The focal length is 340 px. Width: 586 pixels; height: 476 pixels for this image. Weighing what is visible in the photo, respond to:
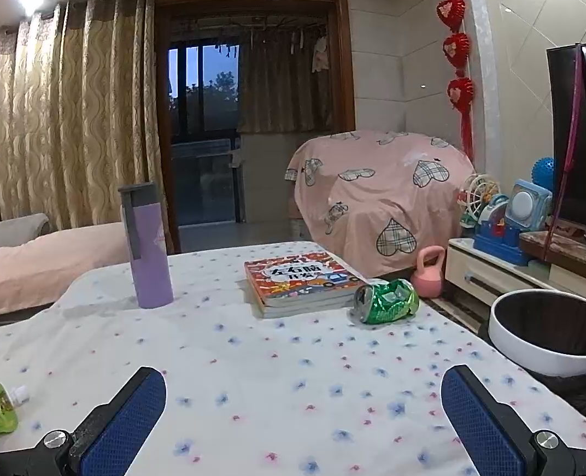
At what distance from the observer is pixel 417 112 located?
7.631ft

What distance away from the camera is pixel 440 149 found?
1761mm

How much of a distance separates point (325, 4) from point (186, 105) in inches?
79.19

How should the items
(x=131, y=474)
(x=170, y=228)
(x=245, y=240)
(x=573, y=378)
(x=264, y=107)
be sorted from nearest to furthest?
(x=131, y=474) → (x=573, y=378) → (x=170, y=228) → (x=245, y=240) → (x=264, y=107)

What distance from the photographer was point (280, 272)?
22.09 inches

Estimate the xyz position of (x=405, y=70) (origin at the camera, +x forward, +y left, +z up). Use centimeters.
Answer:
(238.9, -88.9, 137.4)

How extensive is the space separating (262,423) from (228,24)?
3441 mm

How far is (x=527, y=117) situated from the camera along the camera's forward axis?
1316mm

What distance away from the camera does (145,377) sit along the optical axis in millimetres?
94

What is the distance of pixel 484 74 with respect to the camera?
4.752 ft

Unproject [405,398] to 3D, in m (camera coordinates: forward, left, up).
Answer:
(0.282, -0.108, -0.150)

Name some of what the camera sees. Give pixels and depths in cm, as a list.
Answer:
- crushed green drink can [386,300]: 43.8 cm

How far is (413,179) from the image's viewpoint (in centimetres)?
166.2

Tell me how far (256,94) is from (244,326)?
3611mm

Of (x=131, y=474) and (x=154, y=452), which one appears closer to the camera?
(x=131, y=474)

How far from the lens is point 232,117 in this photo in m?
3.68

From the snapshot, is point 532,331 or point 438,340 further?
point 532,331

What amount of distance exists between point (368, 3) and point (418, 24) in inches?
19.76
